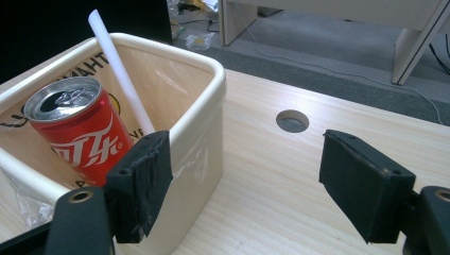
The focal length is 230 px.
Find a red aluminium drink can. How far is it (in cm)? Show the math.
Pixel: (70, 114)
Edge pixels: (55, 151), (109, 102)
Size in pixels = sqrt((109 - 55)^2 + (151 - 102)^2) = 73 px
Real size ≈ 5.5 cm
Depth = focal length * real size / size in pixels = 230 * 5.5 / 73 = 17.3 cm
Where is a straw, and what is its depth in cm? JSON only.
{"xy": [96, 22], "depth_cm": 21.7}
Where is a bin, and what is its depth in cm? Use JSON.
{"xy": [177, 77], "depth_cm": 24.3}
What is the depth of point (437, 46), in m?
1.662
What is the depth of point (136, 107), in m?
0.231
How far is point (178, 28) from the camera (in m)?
2.017
